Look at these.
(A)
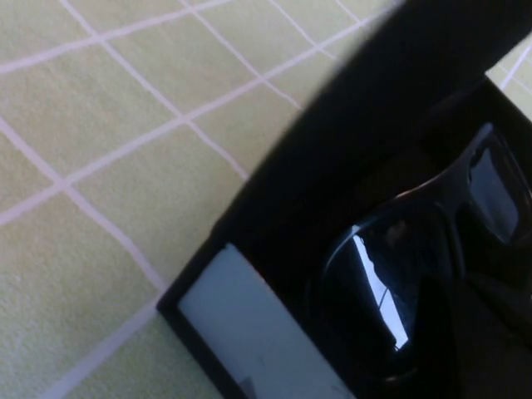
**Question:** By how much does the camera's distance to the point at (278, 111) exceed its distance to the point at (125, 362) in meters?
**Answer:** About 0.075 m

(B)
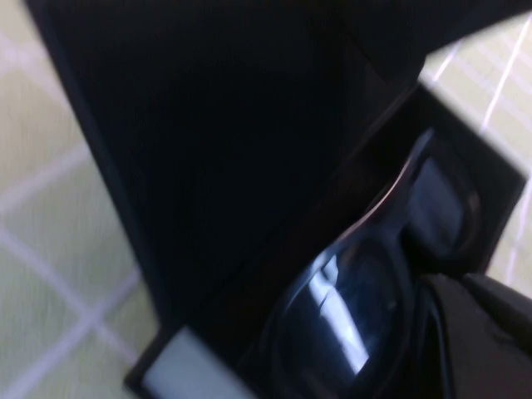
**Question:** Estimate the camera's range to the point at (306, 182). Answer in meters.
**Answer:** About 0.183 m

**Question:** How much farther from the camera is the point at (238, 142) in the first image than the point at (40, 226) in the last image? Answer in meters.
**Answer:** 0.028 m

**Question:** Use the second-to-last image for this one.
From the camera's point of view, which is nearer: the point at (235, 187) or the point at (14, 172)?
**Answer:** The point at (14, 172)

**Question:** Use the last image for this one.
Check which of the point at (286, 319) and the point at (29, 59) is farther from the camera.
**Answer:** The point at (29, 59)

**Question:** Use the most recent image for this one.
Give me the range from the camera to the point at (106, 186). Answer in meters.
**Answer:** About 0.156 m

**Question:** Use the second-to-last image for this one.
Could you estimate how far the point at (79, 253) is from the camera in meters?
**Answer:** About 0.122 m

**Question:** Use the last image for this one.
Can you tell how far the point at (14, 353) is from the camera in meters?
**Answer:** About 0.122 m

